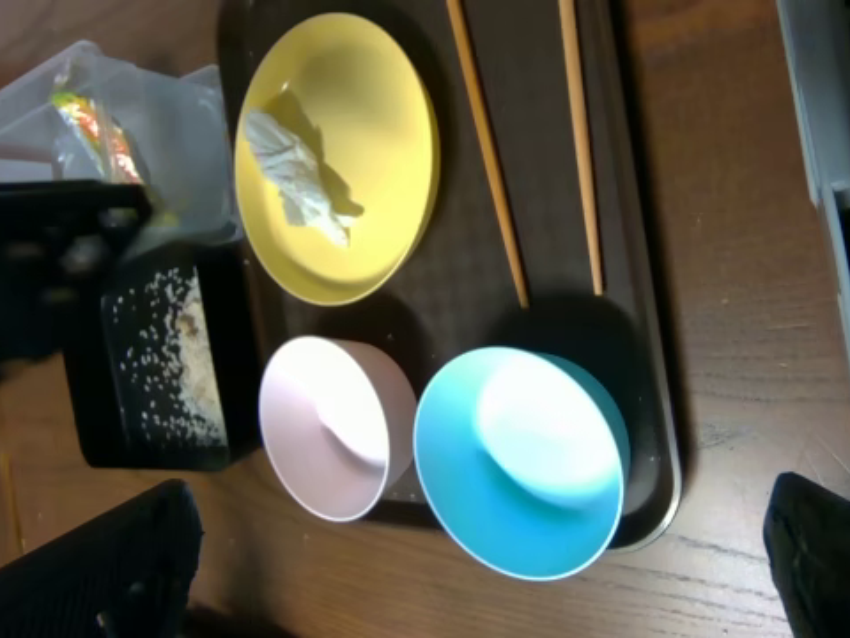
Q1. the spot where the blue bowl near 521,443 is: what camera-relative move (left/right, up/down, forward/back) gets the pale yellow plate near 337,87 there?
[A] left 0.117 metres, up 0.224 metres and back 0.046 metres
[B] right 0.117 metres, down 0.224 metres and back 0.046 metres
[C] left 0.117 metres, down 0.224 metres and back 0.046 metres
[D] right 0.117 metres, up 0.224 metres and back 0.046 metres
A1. [B]

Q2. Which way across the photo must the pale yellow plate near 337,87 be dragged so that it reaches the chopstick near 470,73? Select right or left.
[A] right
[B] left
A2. [A]

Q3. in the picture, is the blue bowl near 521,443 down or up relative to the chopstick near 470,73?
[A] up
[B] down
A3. [B]

